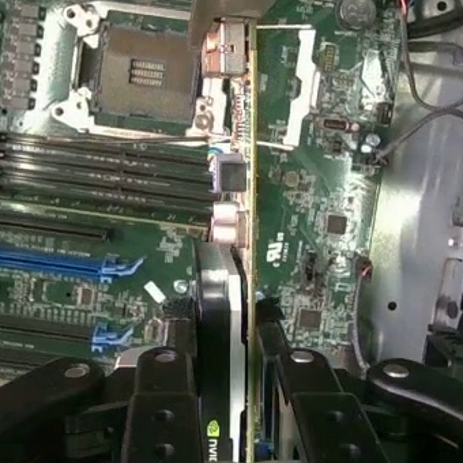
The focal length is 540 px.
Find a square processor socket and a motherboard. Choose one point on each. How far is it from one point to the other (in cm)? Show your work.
Square processor socket: pixel (147, 75), depth ≈ 30.6 cm
Motherboard: pixel (71, 157), depth ≈ 31.0 cm
Difference across the image ≈ 6.4 cm
Depth difference = 31.0 − 30.6 = 0.4 cm
Straight-line distance = √(difference across the image² + depth difference²) = √(6.4² + 0.4²) = 6.4 cm
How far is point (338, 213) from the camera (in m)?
0.314
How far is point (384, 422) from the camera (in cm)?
9.6
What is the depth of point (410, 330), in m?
0.333
